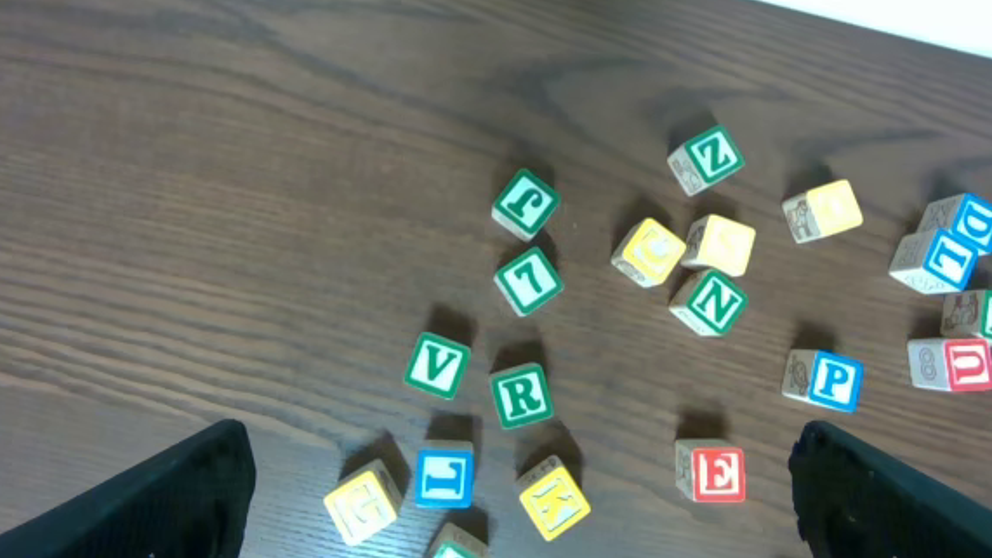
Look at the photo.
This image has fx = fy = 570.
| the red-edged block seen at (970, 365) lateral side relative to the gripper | Right. |
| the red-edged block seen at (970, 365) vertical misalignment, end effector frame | Down by 138 millimeters. |
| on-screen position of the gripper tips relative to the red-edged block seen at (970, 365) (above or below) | Below. |
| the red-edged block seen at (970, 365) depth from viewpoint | 340 millimeters. |
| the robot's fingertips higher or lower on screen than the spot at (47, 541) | Higher. |
